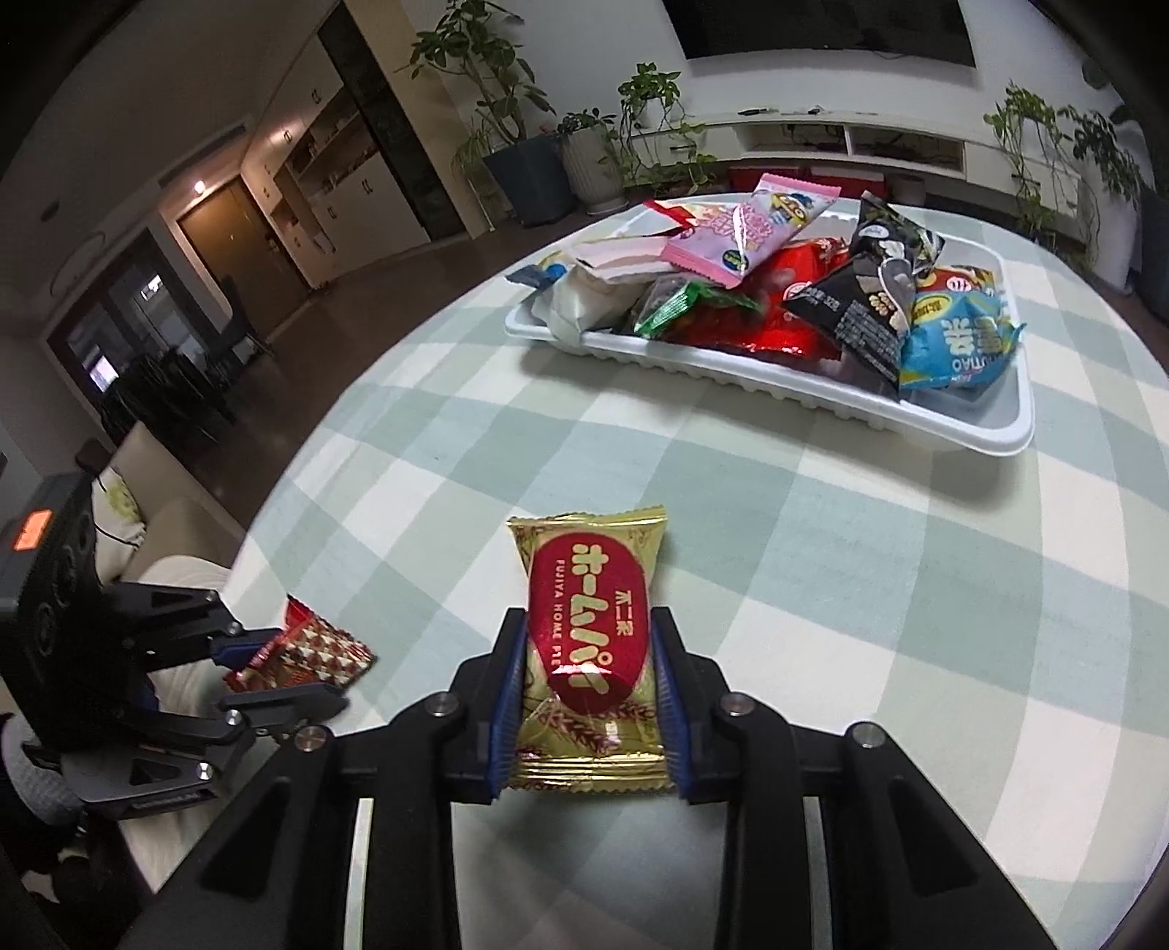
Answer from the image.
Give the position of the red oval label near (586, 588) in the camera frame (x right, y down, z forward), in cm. (0.0, 2.1, 10.8)
